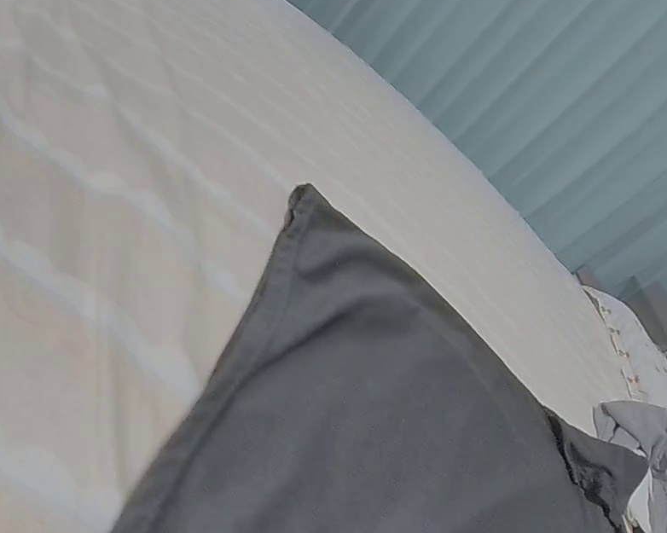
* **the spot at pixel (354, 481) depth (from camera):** 21.4 cm.
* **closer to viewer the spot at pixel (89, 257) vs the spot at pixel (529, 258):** The spot at pixel (89, 257).
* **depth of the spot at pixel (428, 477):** 26.0 cm.
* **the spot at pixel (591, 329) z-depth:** 114.8 cm.
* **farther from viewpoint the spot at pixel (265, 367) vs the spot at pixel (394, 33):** The spot at pixel (394, 33).
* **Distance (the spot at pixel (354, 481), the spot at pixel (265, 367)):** 7.5 cm.
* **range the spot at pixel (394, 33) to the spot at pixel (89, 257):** 154.6 cm.
